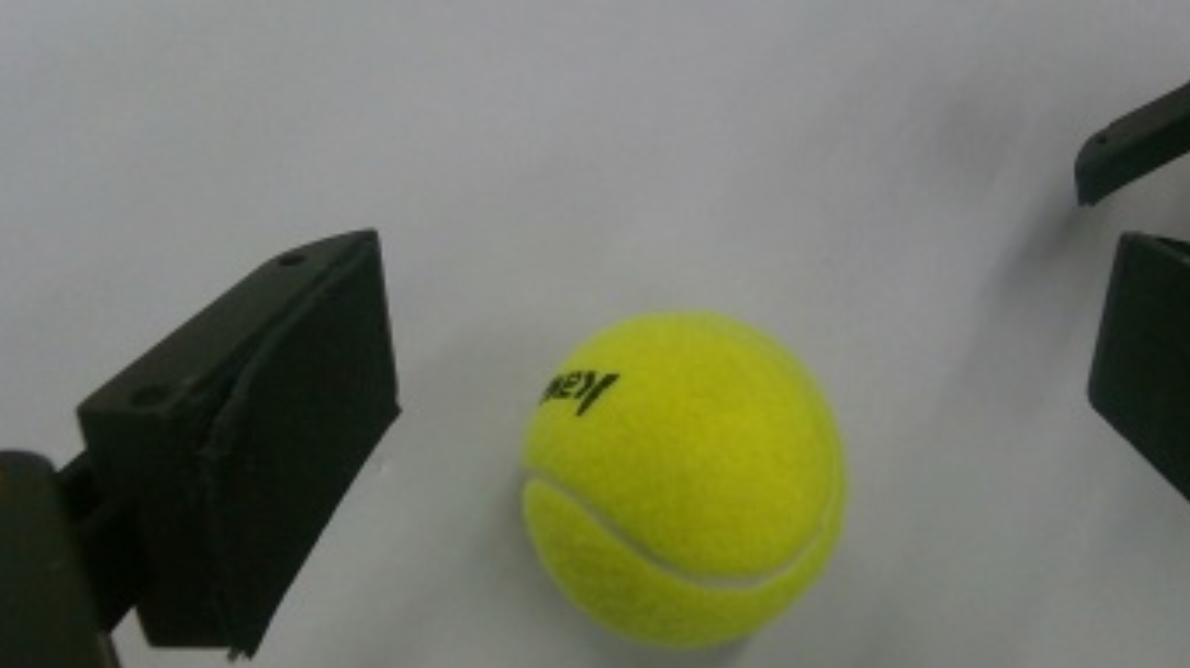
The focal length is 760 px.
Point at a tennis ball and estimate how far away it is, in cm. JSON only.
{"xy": [684, 487], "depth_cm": 12.7}
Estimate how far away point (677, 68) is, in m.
0.25
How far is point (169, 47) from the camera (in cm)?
20.1
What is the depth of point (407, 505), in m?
0.17
